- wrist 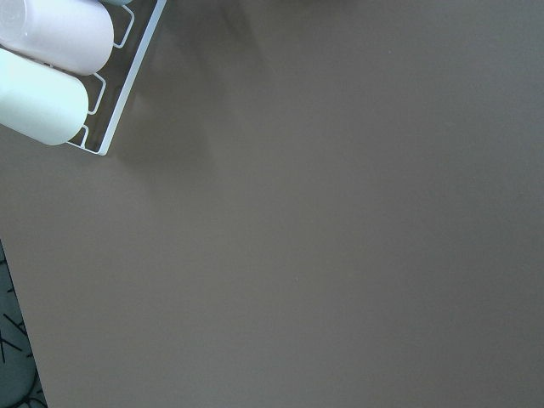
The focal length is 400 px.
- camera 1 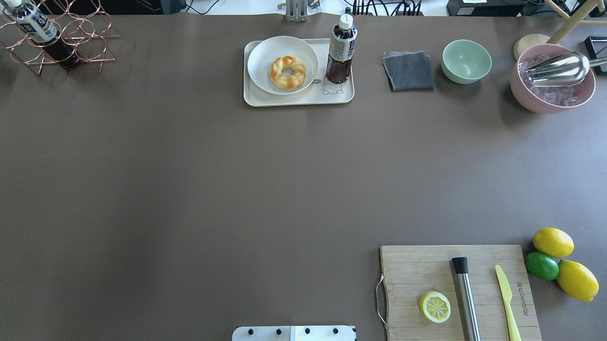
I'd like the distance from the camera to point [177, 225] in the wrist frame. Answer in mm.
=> The depth is 457 mm.
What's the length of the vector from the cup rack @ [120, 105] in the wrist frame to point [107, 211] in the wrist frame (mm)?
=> Best guess: 126 mm.
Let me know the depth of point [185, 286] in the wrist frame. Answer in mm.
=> Estimated at 452 mm.
